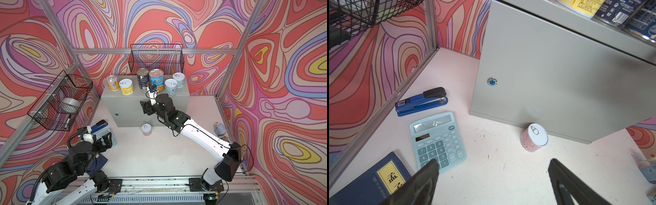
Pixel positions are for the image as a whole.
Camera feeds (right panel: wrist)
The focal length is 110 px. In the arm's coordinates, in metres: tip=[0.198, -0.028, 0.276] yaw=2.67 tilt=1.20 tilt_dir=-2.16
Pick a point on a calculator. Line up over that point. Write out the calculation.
Calculator: pixel (437, 140)
Spot straight below the gripper: (460, 194)
Offset right in the picture ≈ -0.088 m
Offset up in the picture ≈ 0.111 m
Picture right, in the arm's axes = (cos(yaw), sin(yaw)) = (cos(2.67), sin(2.67)) = (-0.891, 0.454)
Picture up, in the arm's axes = (-sin(yaw), cos(yaw)) = (-0.454, -0.891)
Move = offset right * picture right + offset up * picture up = -0.088 * (-0.891, 0.454) + 0.111 * (-0.454, -0.891) = (0.028, -0.139) m
Target = tip + move = (0.198, -0.028) + (0.028, -0.139) = (0.226, -0.167) m
Distance to move = sqrt(0.028^2 + (-0.139)^2) = 0.142 m
Lined up before the move (within 0.02 m)? 0.142 >= 0.02, so no
